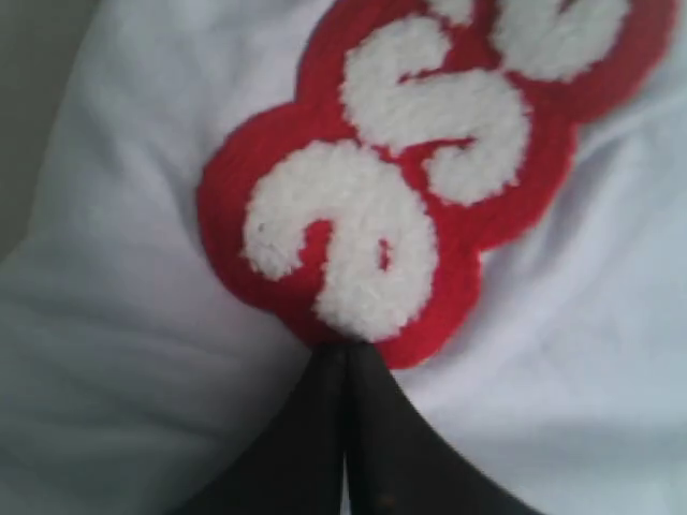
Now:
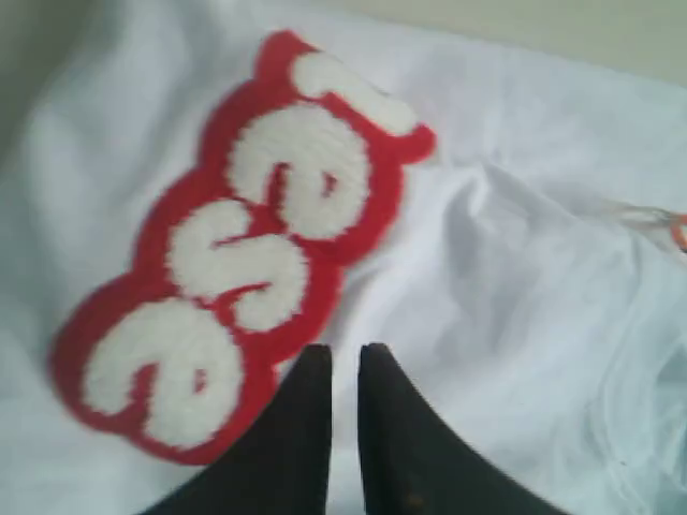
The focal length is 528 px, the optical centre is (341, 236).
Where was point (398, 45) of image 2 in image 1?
out of view
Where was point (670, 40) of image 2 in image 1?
out of view
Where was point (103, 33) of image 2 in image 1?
out of view
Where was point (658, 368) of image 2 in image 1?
out of view
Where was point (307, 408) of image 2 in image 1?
on the gripper
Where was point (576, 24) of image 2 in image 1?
out of view
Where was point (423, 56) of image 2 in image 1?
out of view
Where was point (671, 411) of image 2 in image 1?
out of view
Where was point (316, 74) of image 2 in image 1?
out of view
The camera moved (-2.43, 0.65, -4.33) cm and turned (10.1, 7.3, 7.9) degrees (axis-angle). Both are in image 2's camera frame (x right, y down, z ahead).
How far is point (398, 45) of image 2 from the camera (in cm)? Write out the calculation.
Match in image 1: out of view, so can't triangulate
Depth: about 21.5 cm
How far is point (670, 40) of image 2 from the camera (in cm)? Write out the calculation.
Match in image 1: out of view, so can't triangulate
Depth: about 23.4 cm
